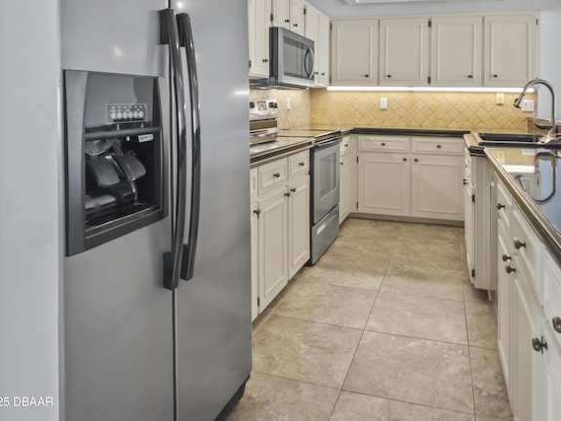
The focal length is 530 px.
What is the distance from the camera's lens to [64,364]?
3.51 feet

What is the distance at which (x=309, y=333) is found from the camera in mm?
2609

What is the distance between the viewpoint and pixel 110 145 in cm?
124

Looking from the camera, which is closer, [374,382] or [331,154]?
[374,382]

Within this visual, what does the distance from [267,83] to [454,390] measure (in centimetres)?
222

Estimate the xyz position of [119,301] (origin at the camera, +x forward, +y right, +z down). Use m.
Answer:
(1.24, -0.37, 0.21)

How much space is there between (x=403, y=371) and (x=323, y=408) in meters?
0.45

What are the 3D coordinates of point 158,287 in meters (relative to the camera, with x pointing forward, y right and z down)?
(1.39, -0.32, 0.20)

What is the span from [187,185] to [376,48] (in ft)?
14.0

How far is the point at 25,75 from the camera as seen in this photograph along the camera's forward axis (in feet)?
2.71

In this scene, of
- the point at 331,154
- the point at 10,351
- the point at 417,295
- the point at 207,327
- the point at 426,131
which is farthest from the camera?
the point at 426,131

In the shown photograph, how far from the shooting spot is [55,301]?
0.94 m

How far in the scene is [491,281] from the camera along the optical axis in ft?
9.54

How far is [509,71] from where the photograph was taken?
4.92 m

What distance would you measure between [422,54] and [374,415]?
13.3ft

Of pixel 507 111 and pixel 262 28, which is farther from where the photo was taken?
pixel 507 111

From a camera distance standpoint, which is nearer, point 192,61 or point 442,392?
point 192,61

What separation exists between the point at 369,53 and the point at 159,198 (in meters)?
4.36

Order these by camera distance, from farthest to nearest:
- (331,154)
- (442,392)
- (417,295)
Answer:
(331,154) > (417,295) > (442,392)

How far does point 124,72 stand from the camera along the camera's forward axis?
1.19 m

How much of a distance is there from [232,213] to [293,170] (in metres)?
1.37

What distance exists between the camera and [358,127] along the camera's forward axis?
5320mm

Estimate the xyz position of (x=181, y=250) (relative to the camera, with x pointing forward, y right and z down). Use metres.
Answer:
(1.43, -0.26, 0.11)
